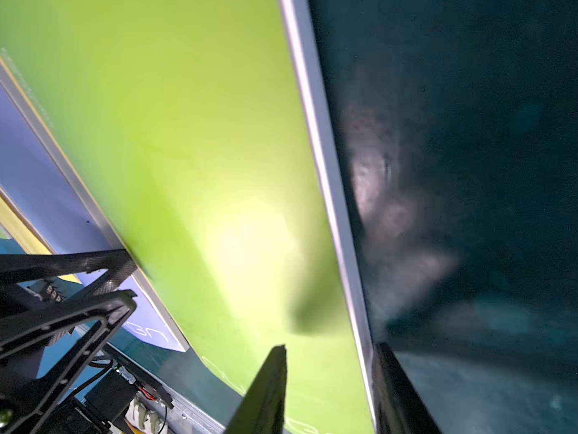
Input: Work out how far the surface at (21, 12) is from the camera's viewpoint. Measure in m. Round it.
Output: The distance between the lens and the surface at (21, 12) is 0.10 m.
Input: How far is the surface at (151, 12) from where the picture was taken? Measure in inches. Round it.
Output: The distance between the lens and the surface at (151, 12) is 3 in.
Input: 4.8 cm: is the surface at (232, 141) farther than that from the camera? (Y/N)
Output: Y
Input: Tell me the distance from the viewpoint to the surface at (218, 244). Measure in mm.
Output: The estimated depth of the surface at (218, 244) from the camera is 111 mm.
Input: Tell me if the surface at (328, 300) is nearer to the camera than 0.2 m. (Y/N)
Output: Y
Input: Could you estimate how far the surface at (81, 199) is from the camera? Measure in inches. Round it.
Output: The surface at (81, 199) sits 7 in from the camera.
